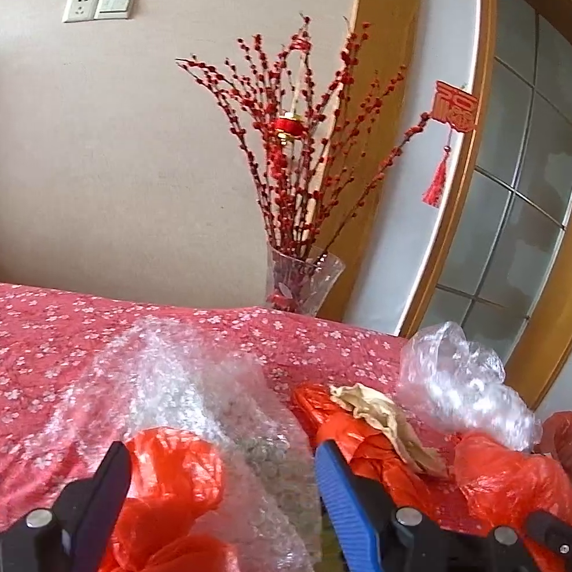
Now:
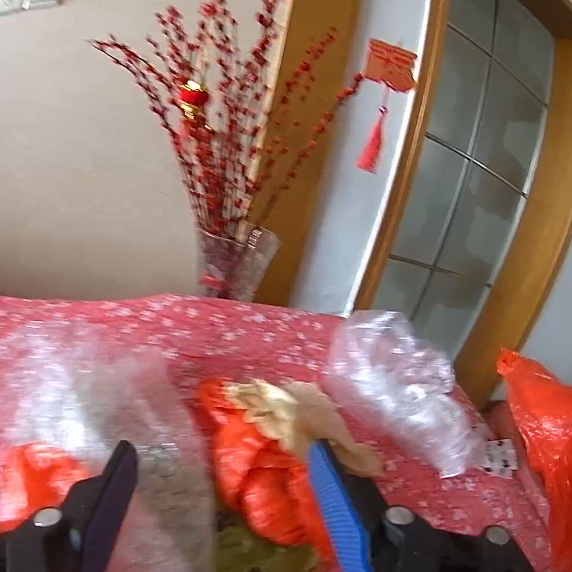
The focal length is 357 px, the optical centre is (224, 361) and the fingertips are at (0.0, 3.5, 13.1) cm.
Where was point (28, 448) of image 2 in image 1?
[158, 432]
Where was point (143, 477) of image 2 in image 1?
[259, 464]
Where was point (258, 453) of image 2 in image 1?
[359, 446]
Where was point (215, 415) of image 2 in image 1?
[313, 414]
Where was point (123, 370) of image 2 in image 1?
[227, 370]
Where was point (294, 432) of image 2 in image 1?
[396, 426]
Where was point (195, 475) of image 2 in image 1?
[303, 464]
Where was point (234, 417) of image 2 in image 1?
[332, 417]
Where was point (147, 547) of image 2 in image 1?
[269, 524]
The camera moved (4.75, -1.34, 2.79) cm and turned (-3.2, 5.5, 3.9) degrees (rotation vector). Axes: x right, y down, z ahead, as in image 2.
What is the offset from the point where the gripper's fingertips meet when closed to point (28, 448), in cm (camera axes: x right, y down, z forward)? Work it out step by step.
In image 1: (158, 432)
Lens distortion: too large to triangulate
Estimated depth ≈ 16.1 cm
Right of the camera ≈ -10.2 cm
Down from the camera ≈ 4.6 cm
From the fingertips = (right, down, depth) - fingertips = (-10.2, 4.6, 16.1) - (0.0, 3.5, 13.1) = (-10.2, 1.1, 3.0) cm
Would the fingertips close on that exact spot? no
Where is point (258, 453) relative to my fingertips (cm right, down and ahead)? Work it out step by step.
In image 1: (359, 446)
Lens distortion: too large to triangulate
Estimated depth ≈ 18.5 cm
Right of the camera = (x - centre x) * depth / focal length = (258 - 224) * 18.5 / 357 = 1.8 cm
Down from the camera = (y - centre y) * depth / focal length = (453 - 361) * 18.5 / 357 = 4.8 cm
From the fingertips = (right, down, depth) - fingertips = (1.8, 4.8, 18.5) - (0.0, 3.5, 13.1) = (1.8, 1.3, 5.4) cm
Would the fingertips close on that exact spot? no
